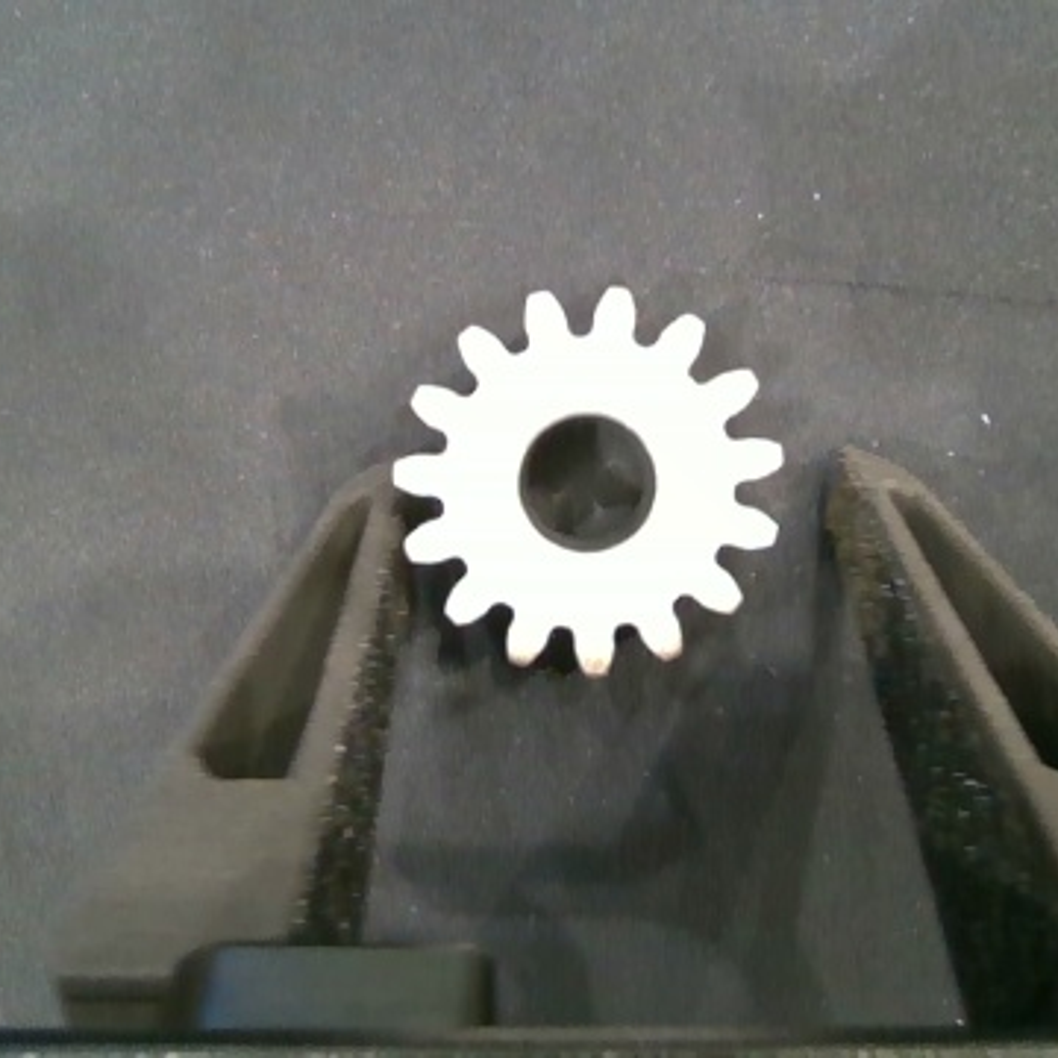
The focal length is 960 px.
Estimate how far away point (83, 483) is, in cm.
13.1
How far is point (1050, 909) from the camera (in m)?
0.069
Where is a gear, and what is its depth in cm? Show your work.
Location: (586, 377)
Opposite edges: (395, 481), (739, 481)
Span in the image = 739 − 395 = 344 px
Real span ≈ 3.7 cm
Distance from the camera = focal length × real span ÷ span in the image = 960 × 3.7 ÷ 344 = 10.3 cm
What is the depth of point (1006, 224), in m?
0.123
